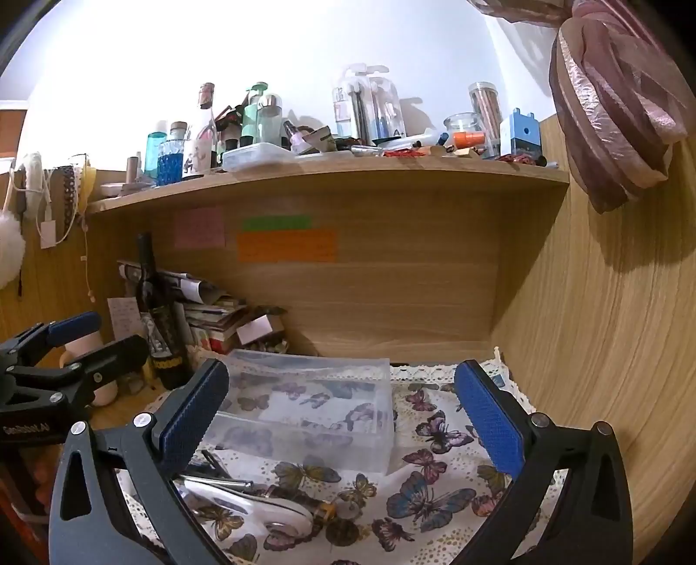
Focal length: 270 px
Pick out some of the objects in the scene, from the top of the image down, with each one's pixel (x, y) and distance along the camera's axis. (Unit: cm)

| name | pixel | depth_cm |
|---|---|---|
| clear glass bottle | [269, 111] | 34.4 |
| clear glass bottle | [249, 131] | 37.9 |
| clear glass bottle | [155, 138] | 36.7 |
| clear glass bottle | [201, 139] | 29.6 |
| clear plastic box | [256, 154] | 24.2 |
| clear glass bottle | [170, 161] | 31.0 |
| green sticky note | [269, 223] | 49.7 |
| pink sticky note | [199, 228] | 51.8 |
| orange sticky note | [312, 245] | 49.8 |
| dark wine bottle | [168, 351] | 39.1 |
| clear plastic box | [291, 408] | 38.2 |

